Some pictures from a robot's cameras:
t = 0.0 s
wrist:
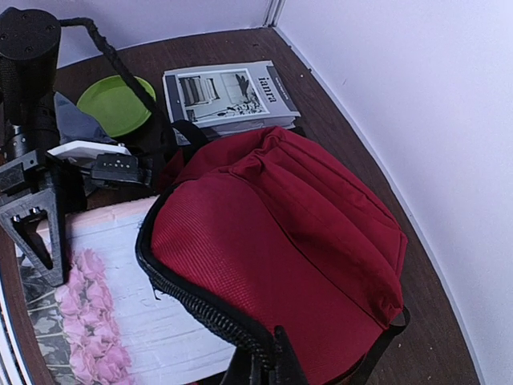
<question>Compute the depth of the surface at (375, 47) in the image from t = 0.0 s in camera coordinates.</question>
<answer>45.2 cm.</answer>
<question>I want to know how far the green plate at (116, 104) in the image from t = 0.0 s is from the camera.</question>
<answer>42.8 cm.</answer>
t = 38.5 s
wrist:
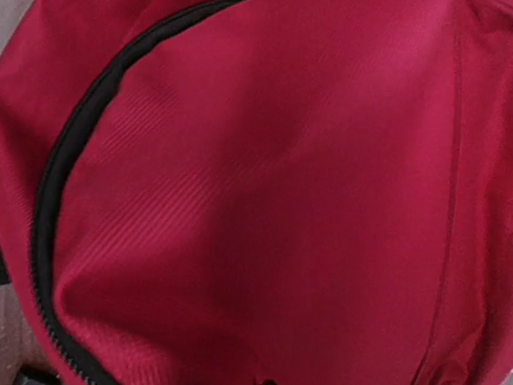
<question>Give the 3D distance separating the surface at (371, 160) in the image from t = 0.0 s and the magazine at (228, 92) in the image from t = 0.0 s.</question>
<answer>31.2 cm.</answer>
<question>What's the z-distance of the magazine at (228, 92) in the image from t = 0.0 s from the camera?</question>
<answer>46.6 cm.</answer>
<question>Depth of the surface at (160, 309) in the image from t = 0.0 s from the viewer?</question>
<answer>19.3 cm.</answer>
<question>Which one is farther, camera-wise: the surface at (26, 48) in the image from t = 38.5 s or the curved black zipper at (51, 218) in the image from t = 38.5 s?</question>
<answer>The surface at (26, 48) in the image from t = 38.5 s.</answer>
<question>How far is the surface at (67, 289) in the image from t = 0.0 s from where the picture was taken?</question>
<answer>17.2 cm.</answer>
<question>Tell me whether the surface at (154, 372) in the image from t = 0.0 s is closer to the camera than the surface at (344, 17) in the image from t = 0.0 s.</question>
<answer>Yes.</answer>
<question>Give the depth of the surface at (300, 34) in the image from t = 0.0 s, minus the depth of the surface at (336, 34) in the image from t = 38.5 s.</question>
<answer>48.7 cm.</answer>
